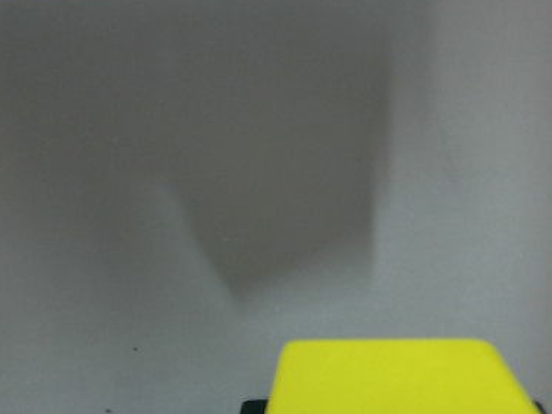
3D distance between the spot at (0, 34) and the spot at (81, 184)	4.7 centimetres
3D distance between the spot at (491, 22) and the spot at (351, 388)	13.8 centimetres
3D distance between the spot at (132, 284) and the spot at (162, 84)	6.5 centimetres
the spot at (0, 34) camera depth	19.6 centimetres
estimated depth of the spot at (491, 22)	21.6 centimetres
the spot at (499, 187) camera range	23.2 centimetres
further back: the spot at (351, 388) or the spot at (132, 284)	the spot at (132, 284)
